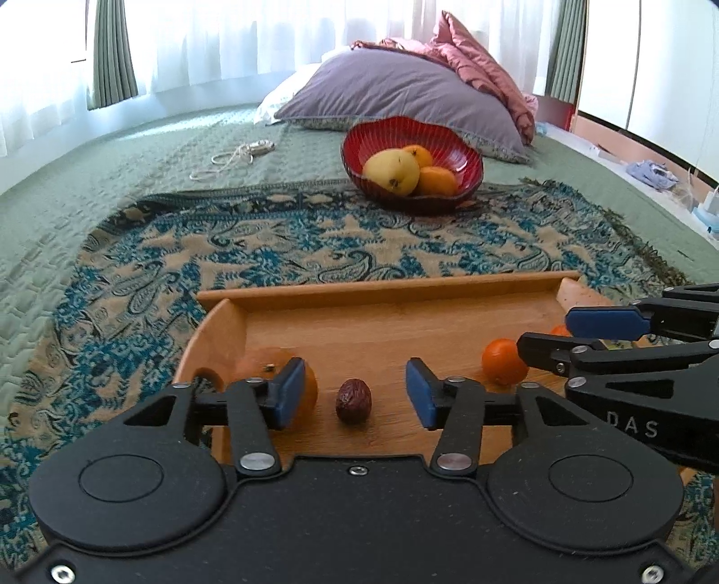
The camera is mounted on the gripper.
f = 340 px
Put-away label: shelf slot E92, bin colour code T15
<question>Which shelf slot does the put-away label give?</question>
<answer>The label gives shelf slot E92.</answer>
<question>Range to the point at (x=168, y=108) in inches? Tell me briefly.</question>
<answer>It's 50.4 in away.</answer>
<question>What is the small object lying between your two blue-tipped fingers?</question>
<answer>It is a wrinkled, dark reddish-brown dried fruit that looks like a date.</answer>
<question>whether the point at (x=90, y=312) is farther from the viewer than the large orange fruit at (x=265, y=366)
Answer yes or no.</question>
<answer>Yes</answer>
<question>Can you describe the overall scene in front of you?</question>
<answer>You are looking across a bed with a pale green cover and a blue and beige paisley cloth spread on it. A wooden tray holding several fruits is close to the gripper, and a red bowl with more fruit sits behind it. Pillows, a pink fabric item and bright curtained windows are in the background.</answer>
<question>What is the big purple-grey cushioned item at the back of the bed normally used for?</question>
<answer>Resting your head while sleeping</answer>
